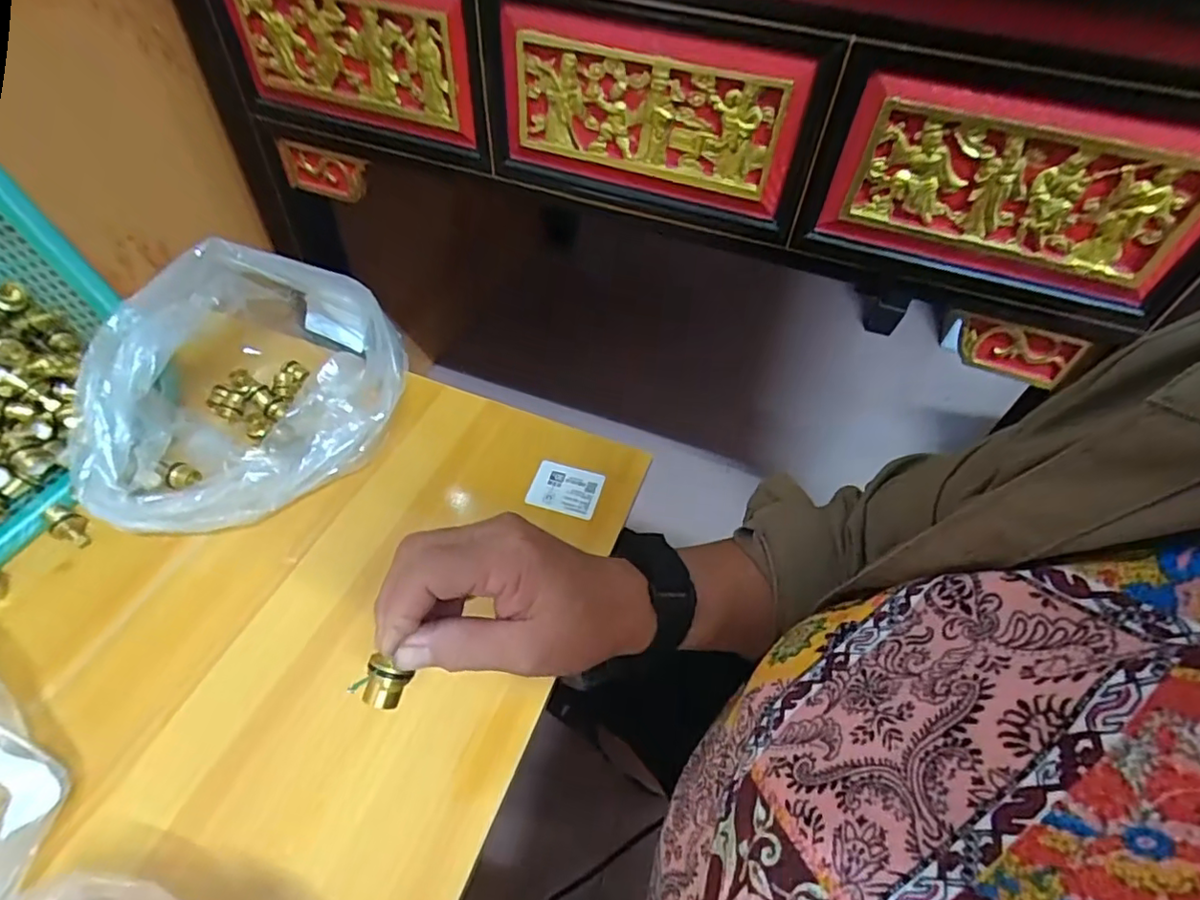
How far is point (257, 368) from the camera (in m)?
0.419
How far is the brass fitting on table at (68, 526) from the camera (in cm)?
44.6
